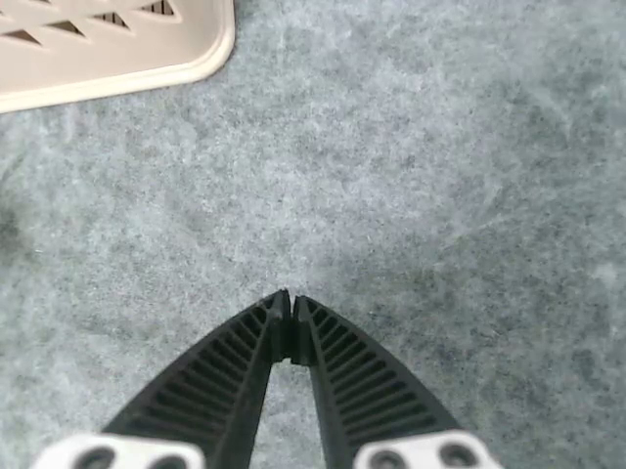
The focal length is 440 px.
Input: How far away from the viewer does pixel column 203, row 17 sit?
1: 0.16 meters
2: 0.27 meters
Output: 1
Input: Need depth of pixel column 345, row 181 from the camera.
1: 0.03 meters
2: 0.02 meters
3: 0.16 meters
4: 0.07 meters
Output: 3
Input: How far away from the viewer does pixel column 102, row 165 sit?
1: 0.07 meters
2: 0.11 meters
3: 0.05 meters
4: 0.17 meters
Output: 4
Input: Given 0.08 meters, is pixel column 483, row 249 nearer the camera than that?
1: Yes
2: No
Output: 2
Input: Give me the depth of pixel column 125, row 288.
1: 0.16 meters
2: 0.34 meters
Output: 1
